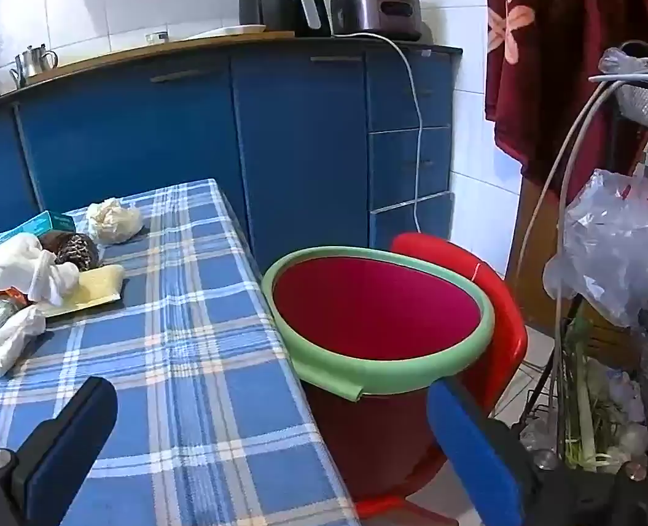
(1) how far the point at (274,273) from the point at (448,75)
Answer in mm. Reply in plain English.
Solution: Straight-line distance, the point at (274,273) to the point at (448,75): 1054 millimeters.
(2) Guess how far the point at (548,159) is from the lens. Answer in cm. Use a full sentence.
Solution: From the lens, the point at (548,159) is about 80.9 centimeters away.
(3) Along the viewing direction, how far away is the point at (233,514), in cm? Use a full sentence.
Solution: In camera coordinates, the point at (233,514) has a depth of 14.2 centimeters.
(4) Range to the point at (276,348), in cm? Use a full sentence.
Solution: The estimated depth of the point at (276,348) from the camera is 24.5 centimeters.
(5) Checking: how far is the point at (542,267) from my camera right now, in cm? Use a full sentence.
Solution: From the lens, the point at (542,267) is about 96.3 centimeters away.
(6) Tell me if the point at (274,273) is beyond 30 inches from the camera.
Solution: nope
